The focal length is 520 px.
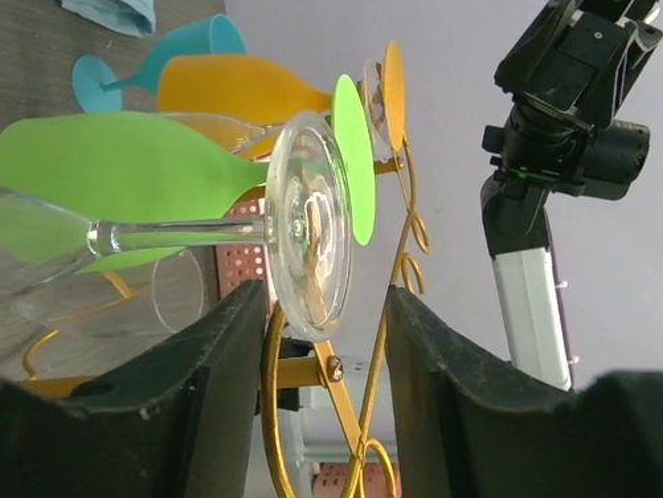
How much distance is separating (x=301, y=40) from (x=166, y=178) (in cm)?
77.0

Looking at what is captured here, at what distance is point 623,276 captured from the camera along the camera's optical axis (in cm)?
82.6

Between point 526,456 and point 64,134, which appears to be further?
point 64,134

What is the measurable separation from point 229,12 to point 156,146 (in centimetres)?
81.8

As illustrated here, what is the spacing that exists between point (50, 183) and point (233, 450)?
0.583 feet

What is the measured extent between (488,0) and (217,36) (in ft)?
1.667

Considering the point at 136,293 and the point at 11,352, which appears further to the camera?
the point at 11,352

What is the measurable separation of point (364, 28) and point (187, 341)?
0.885m

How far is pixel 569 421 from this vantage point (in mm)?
43

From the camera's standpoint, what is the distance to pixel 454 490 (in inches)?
2.72

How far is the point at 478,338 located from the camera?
0.906 metres

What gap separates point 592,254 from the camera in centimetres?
83.5

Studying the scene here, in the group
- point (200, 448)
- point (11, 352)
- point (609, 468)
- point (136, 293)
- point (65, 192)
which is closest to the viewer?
point (609, 468)

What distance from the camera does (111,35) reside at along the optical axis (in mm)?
591

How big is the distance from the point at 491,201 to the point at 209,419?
0.457m

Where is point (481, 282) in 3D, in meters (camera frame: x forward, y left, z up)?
(0.890, -0.256, -0.057)

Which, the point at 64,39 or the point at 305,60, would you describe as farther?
the point at 305,60

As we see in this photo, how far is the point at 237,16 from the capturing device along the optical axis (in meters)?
0.938

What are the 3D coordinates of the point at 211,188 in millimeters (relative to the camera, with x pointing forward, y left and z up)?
(231, 54, 27)

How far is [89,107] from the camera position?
545 mm

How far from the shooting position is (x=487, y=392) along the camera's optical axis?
71mm

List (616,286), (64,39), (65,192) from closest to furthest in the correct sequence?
(65,192) → (64,39) → (616,286)

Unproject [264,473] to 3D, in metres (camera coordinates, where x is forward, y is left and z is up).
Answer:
(0.831, 0.107, -0.355)
